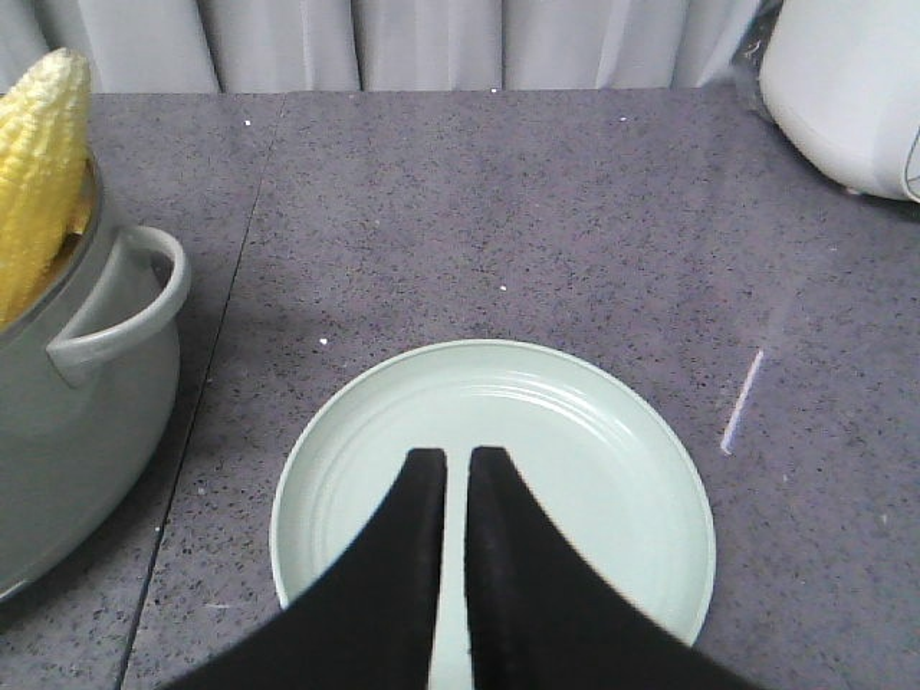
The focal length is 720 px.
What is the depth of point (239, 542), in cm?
34.4
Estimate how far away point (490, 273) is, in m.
0.476
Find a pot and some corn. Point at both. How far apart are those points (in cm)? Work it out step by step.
Pot: pixel (91, 355), depth ≈ 27.0 cm
Corn: pixel (46, 108), depth ≈ 25.4 cm
Difference in the image plane ≈ 8.8 cm
Depth difference = 27.0 - 25.4 = 1.6 cm
Straight-line distance = √(difference in the image plane² + depth difference²) = √(8.8² + 1.6²) = 8.9 cm
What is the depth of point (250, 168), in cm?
56.3
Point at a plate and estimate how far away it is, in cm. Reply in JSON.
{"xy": [608, 470], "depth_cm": 35.8}
